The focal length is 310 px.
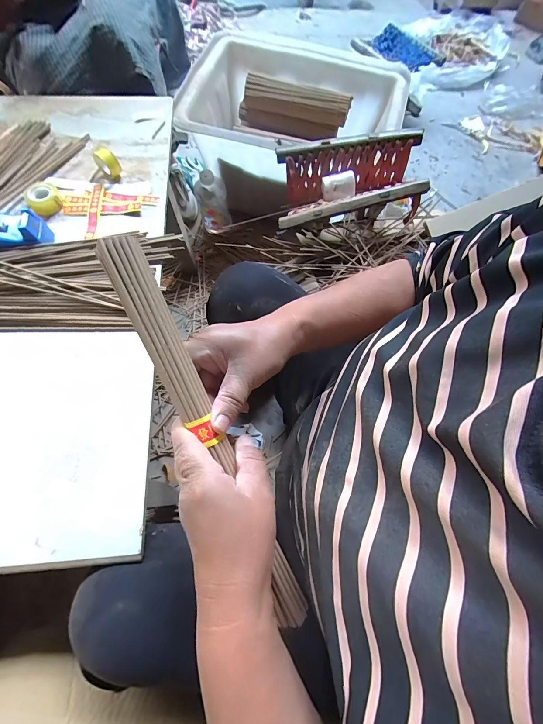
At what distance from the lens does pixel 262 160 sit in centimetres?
80.1

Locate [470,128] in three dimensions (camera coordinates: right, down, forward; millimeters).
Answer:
(785, -922, 1221)

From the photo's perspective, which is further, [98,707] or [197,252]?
[197,252]

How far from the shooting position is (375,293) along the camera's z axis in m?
0.31

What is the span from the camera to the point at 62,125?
563mm

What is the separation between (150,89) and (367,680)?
951 millimetres

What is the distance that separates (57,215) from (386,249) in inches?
26.32

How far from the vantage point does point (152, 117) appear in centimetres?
57.9

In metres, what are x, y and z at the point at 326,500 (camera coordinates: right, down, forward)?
(0.035, 0.088, 0.198)

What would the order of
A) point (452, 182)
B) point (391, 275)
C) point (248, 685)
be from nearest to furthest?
point (248, 685)
point (391, 275)
point (452, 182)

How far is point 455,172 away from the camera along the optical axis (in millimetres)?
1156

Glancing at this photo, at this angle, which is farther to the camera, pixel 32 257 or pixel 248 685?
pixel 32 257

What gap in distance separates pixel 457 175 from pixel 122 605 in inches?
60.06

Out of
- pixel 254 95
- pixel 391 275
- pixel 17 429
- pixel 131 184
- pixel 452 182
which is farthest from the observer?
pixel 452 182

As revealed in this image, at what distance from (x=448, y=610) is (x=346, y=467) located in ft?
0.28

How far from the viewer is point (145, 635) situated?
293 millimetres

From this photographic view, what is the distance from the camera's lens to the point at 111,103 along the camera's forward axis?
602mm

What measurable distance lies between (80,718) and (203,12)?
2.34 m

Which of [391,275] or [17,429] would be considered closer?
[391,275]

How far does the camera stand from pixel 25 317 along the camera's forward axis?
0.42 m

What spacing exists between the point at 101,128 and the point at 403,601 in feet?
2.57

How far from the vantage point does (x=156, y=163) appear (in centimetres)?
54.3

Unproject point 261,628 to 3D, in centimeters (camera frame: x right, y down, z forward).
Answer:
(-0.6, 15.5, 18.1)
